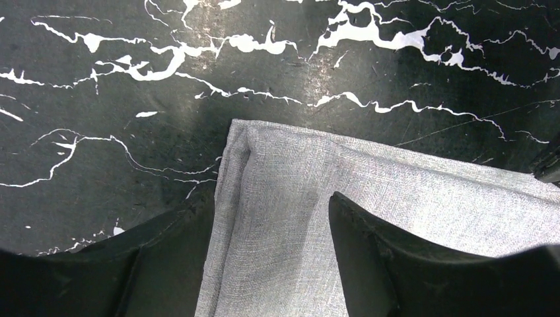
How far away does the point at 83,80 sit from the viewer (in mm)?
135

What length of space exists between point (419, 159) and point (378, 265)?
120mm

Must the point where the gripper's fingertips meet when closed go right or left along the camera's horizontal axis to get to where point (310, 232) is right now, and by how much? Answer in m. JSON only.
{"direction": "right", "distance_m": 0.023}

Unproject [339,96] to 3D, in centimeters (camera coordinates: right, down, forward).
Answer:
(3.6, -3.6, 15.9)

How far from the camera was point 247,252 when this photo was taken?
0.538 feet

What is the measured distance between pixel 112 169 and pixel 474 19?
0.714ft

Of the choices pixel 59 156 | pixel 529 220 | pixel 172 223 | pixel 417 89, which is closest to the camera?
pixel 172 223

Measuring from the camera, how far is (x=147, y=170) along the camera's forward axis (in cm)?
15.0

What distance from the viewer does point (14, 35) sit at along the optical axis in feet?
0.412

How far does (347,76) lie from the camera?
0.157 metres

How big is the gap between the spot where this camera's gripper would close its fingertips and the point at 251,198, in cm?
1.2

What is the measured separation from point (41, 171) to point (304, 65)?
0.144 meters

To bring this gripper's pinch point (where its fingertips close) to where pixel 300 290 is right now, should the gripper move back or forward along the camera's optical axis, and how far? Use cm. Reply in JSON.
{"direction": "forward", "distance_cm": 3.3}

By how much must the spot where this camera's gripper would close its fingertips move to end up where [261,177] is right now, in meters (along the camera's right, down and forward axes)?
(-0.005, -0.009, 0.003)

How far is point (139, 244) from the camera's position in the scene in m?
0.078

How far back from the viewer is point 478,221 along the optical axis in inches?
7.12

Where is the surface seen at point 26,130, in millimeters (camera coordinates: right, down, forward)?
(-120, -15, 135)

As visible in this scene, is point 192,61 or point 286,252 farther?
point 286,252

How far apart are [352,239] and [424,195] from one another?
0.090m

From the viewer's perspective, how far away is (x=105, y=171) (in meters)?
0.147

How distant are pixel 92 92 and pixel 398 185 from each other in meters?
0.170

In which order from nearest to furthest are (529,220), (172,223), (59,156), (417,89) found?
(172,223)
(59,156)
(417,89)
(529,220)

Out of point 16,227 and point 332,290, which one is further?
point 332,290

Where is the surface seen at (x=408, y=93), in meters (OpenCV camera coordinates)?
(0.078, -0.040, 0.166)

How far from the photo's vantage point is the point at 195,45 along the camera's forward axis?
0.458 ft

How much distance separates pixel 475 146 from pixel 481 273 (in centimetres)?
17.5

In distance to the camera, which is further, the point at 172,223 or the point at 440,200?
the point at 440,200
